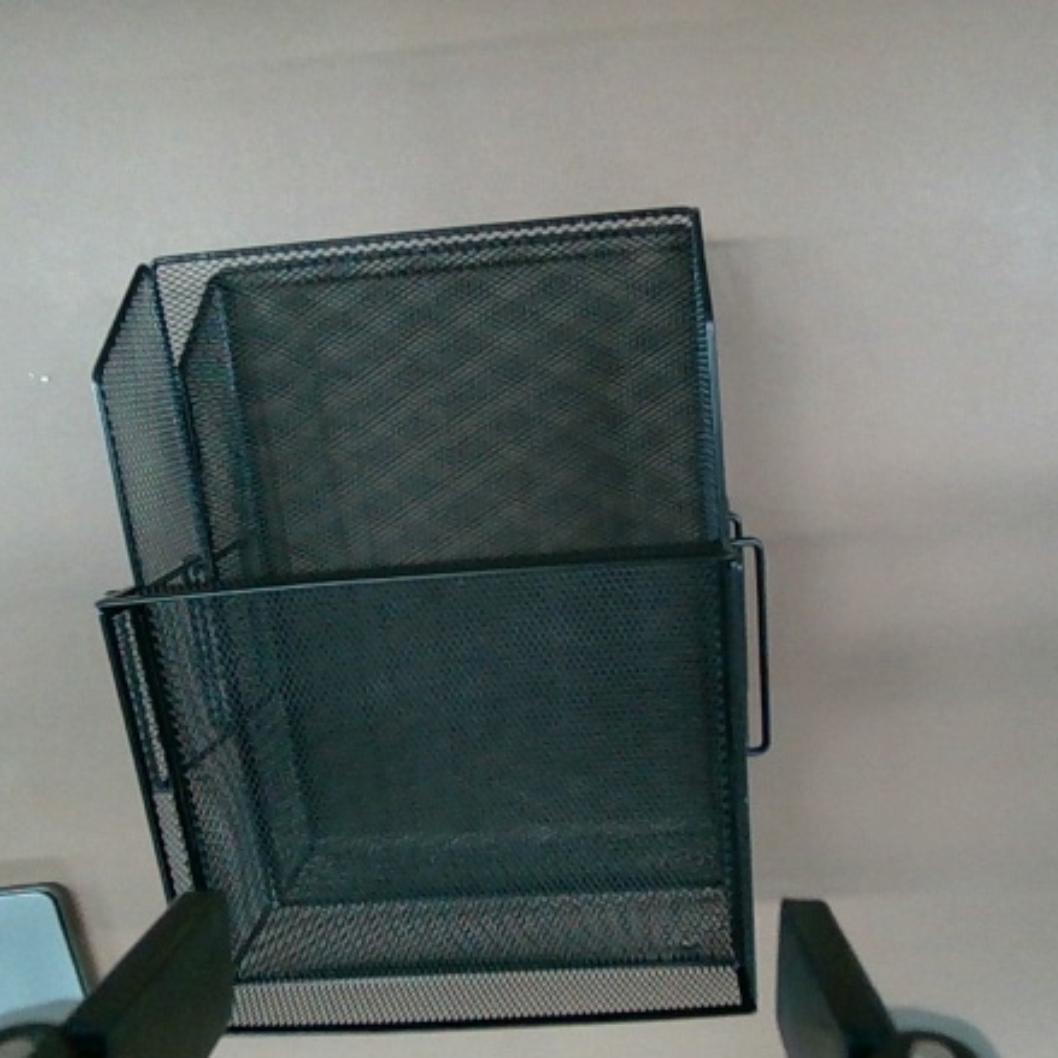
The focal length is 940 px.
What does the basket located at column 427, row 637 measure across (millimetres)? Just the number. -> 252
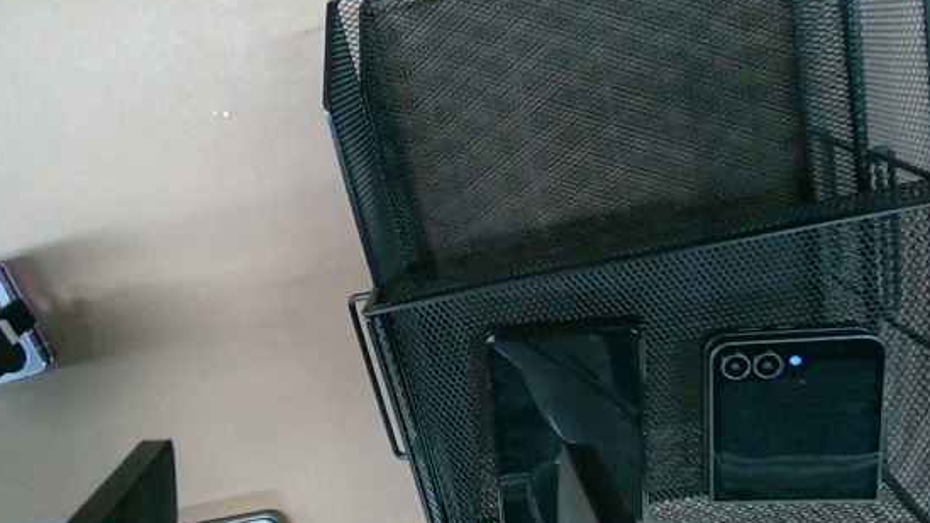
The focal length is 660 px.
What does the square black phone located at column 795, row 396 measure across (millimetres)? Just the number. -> 72
